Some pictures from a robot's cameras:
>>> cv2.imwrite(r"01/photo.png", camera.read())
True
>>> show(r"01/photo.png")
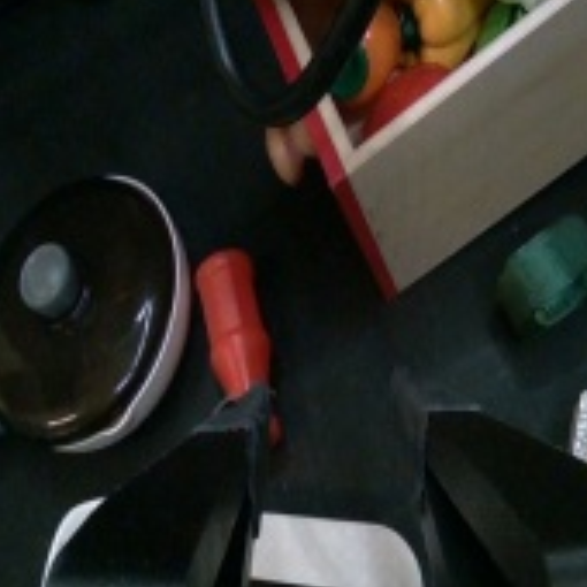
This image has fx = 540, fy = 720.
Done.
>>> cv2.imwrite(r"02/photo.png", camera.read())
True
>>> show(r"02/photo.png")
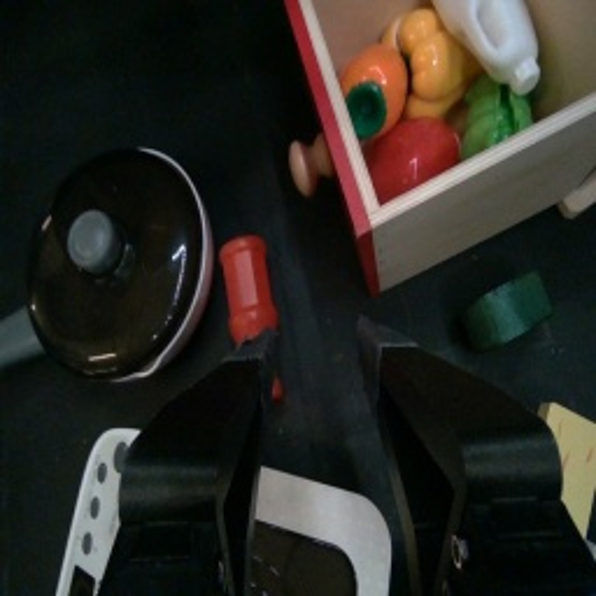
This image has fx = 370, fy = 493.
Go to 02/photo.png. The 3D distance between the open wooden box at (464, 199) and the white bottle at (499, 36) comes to 7.5 cm.
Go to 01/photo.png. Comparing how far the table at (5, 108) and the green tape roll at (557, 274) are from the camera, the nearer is the green tape roll.
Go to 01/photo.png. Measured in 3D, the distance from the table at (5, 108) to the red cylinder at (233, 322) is 27.4 cm.
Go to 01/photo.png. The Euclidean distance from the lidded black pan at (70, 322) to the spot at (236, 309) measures 8.2 cm.
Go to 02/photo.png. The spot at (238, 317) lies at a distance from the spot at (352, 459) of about 9.4 cm.
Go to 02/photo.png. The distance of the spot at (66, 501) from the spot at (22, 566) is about 4.0 cm.
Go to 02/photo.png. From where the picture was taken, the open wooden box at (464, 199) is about 16.3 cm away.
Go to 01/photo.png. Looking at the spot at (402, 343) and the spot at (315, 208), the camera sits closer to the spot at (402, 343).
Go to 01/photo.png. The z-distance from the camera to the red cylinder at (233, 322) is 26.4 cm.
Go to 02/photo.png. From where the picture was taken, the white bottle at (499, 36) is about 18.4 cm away.
